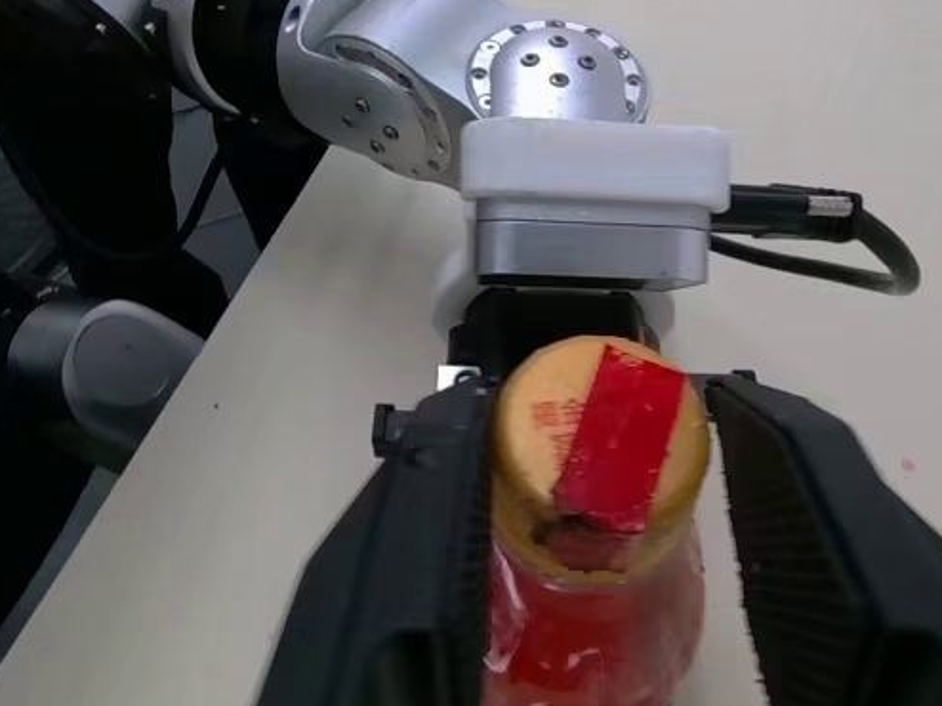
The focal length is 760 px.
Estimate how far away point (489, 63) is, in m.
0.209
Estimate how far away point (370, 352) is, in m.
0.314
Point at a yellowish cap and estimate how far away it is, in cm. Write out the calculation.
Location: (599, 447)
Edge pixels: (600, 336), (600, 581)
Size in pixels = 581 − 336 = 245 px
Actual size ≈ 3.2 cm
Distance from the camera = focal length × actual size ÷ size in pixels = 760 × 3.2 ÷ 245 = 9.9 cm
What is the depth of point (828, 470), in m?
0.072
